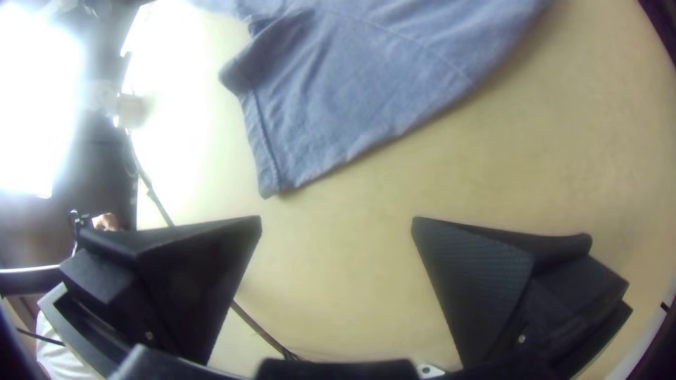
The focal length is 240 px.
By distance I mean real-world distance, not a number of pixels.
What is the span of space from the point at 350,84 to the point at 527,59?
0.143 m

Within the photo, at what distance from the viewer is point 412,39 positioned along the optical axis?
0.163 meters

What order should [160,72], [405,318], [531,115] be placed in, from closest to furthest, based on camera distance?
[531,115] → [405,318] → [160,72]

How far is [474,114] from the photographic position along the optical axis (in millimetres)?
146

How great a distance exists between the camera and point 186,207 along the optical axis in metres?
0.284

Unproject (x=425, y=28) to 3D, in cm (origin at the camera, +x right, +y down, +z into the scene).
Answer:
(6.7, -10.3, 15.8)

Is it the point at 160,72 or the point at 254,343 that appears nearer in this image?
the point at 254,343

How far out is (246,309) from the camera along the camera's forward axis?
0.236 metres

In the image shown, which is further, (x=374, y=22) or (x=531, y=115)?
(x=374, y=22)

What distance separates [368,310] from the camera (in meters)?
0.175

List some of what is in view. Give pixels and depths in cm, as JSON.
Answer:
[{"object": "sleeve", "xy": [317, 105], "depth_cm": 19.6}]

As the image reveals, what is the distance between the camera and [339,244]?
187 millimetres

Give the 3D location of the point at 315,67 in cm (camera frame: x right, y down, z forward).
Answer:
(-2.0, -8.2, 19.8)

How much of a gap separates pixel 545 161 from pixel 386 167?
12.0 cm

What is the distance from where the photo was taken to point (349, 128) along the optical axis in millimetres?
184

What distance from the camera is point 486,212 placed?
5.57 inches

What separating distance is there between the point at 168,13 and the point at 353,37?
49.7 cm

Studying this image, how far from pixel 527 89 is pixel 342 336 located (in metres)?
0.260
